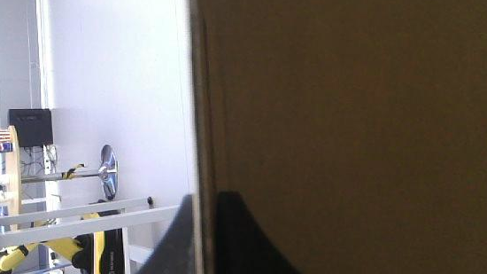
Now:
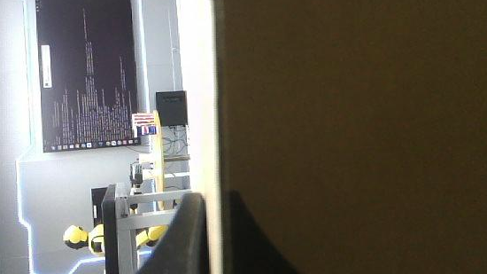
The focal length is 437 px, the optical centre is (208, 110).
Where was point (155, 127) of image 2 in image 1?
[11, 143]
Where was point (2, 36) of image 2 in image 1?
out of view
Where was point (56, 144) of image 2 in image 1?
out of view
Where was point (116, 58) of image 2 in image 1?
out of view
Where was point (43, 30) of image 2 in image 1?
out of view
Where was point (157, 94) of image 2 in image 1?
[10, 111]
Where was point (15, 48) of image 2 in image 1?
out of view
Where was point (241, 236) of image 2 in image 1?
on the gripper
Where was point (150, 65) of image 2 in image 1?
[4, 79]
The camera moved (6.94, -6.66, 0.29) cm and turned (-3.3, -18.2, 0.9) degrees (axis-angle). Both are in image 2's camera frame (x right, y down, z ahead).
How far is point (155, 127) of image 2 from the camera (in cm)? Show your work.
Match in image 1: (11, 143)
Lens distortion: small
Corrected for the turn = (11, 143) rotated by (3.3, 18.2, -0.9) degrees = (162, 118)
Parallax in y = 118 - 127 = -9 px, too small to triangulate
Depth ~ 488.1 cm
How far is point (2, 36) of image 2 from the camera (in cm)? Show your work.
Match in image 1: out of view, so can't triangulate
Depth ~ 536.4 cm
